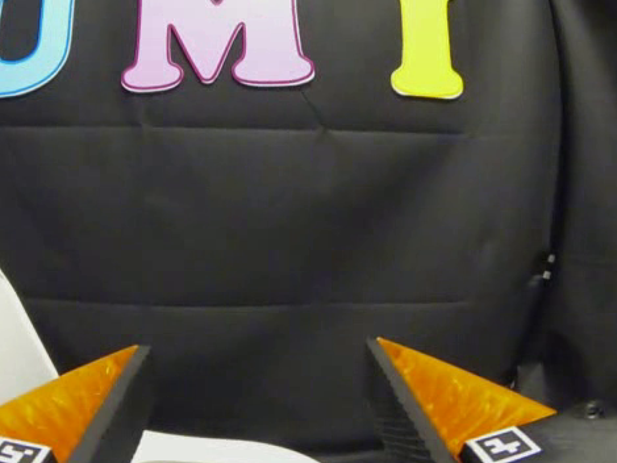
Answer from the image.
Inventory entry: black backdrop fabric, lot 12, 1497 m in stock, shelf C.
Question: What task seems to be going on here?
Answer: No clear task is under way; the open gripper is just facing a dark backdrop with letters on it.

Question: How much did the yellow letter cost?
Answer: The photo can't show what the yellow letter cost, so I can't tell.

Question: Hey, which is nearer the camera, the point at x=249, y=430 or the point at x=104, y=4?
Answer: The point at x=104, y=4.

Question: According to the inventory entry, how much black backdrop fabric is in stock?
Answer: The entry lists 1497 m of black backdrop fabric in stock.

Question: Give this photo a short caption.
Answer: Open gripper facing a black backdrop

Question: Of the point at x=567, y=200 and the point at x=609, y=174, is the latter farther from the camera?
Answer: Nope.

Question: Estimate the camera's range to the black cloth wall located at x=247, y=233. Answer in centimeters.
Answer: 74.4 cm.

